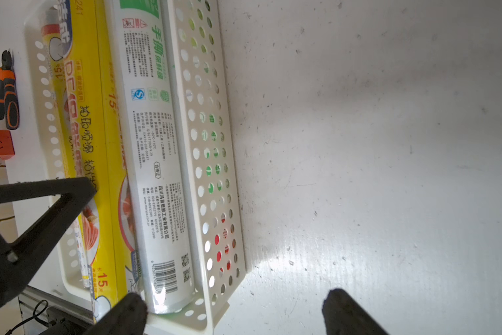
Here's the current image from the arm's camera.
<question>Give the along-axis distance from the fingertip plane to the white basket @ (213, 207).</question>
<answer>Roughly 4.1 in ahead of the tips.</answer>
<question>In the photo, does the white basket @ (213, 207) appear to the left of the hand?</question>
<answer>Yep</answer>
